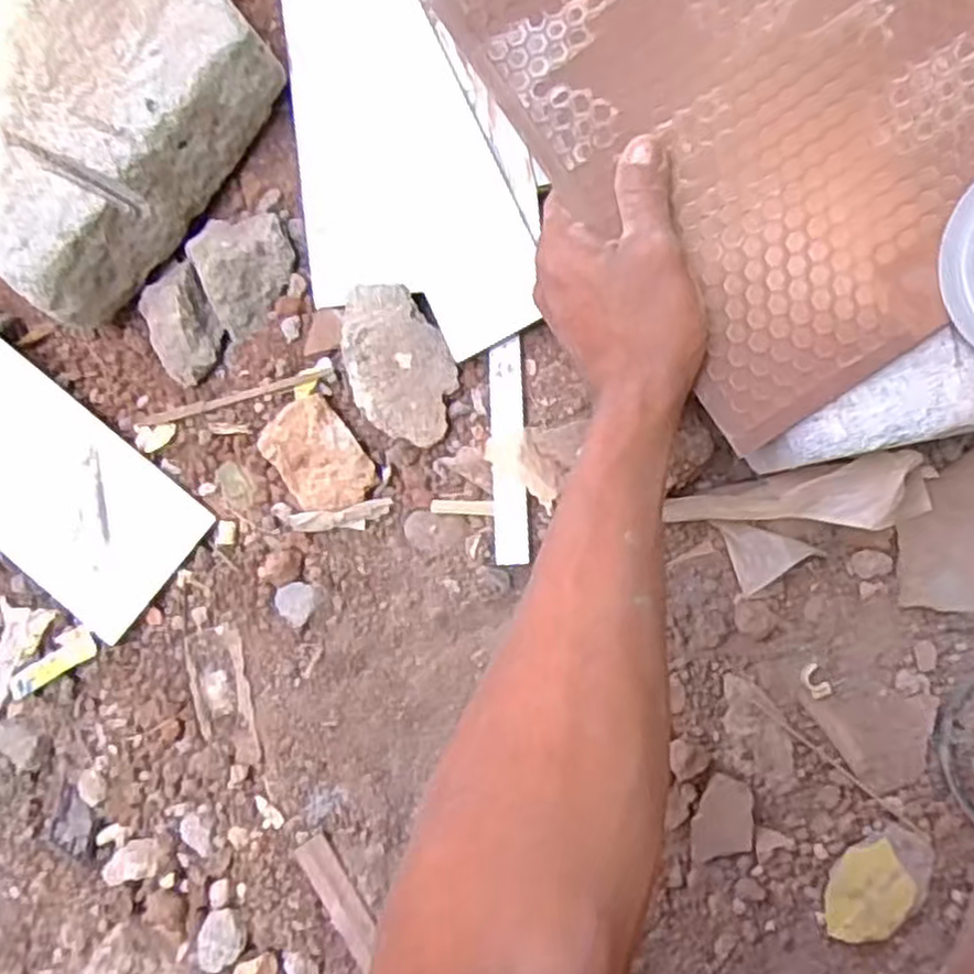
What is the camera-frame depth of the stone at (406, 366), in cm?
48.3
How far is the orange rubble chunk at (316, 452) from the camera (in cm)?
49.2
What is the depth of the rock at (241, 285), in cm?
50.4
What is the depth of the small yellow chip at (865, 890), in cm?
44.3
